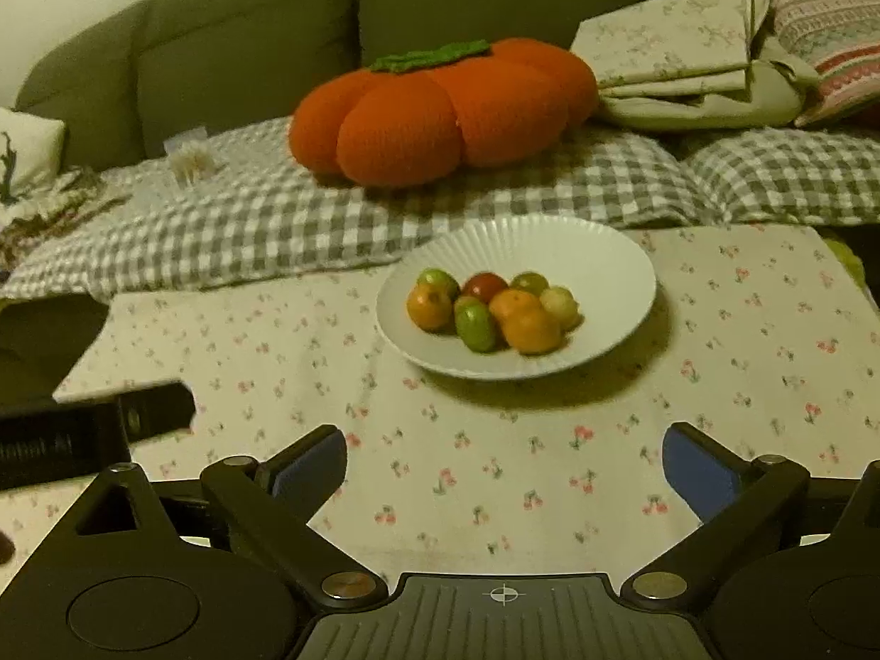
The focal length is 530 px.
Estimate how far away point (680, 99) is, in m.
0.611
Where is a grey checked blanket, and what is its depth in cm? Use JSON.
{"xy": [292, 217], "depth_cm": 53.5}
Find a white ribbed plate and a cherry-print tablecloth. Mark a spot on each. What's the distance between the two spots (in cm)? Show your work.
White ribbed plate: pixel (577, 260), depth ≈ 44.7 cm
Cherry-print tablecloth: pixel (754, 352), depth ≈ 35.4 cm
Difference in the image plane ≈ 14.0 cm
Depth difference = 44.7 − 35.4 = 9.3 cm
Total distance = √(difference in the image plane² + depth difference²) = √(14.0² + 9.3²) = 16.8 cm
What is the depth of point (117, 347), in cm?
47.3
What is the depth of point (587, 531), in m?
0.264
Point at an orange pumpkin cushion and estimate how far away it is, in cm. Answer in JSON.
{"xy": [442, 111], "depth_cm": 48.5}
